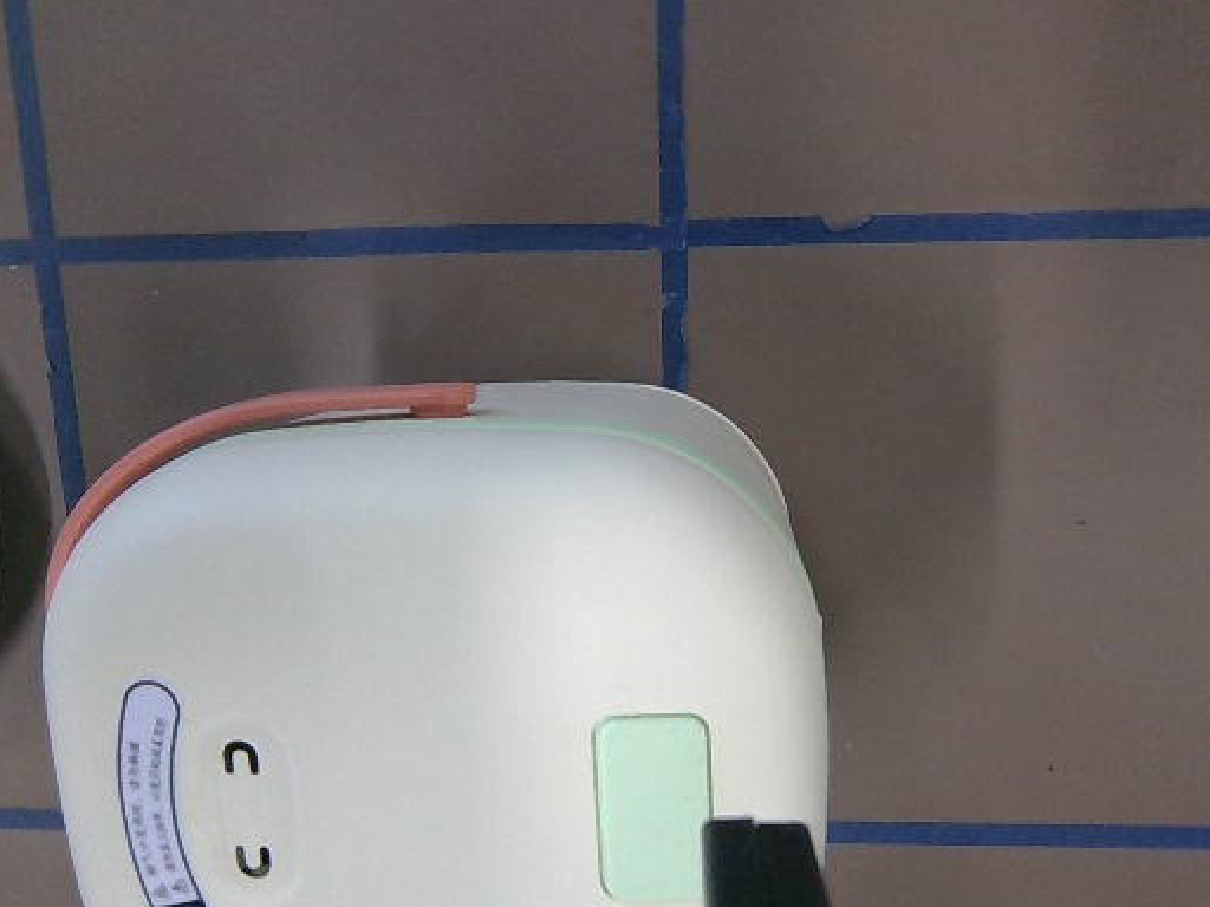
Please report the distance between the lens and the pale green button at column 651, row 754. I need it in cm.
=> Approximately 24.0 cm.
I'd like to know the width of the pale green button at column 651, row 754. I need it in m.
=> Just about 0.025 m.
